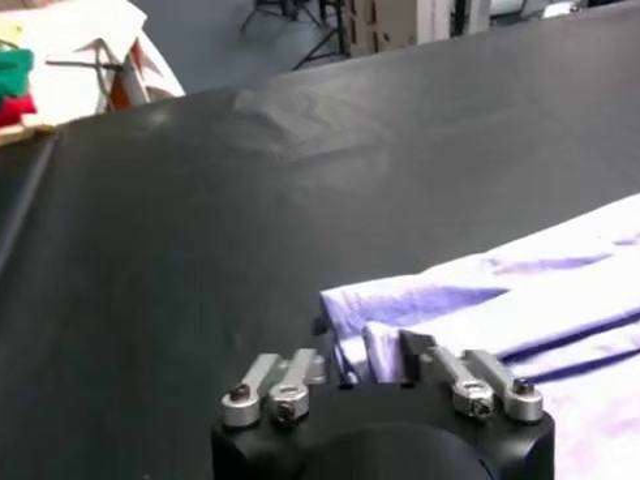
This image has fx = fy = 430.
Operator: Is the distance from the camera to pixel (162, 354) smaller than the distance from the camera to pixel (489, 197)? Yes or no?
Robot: yes
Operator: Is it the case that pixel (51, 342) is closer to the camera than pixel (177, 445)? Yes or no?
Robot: no
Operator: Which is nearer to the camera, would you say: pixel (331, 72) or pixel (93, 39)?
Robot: pixel (331, 72)
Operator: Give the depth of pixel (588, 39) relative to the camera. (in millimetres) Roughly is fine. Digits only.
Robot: 530
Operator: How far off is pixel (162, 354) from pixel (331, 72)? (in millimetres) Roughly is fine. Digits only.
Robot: 409
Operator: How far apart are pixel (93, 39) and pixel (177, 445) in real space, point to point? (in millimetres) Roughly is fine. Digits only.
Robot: 736
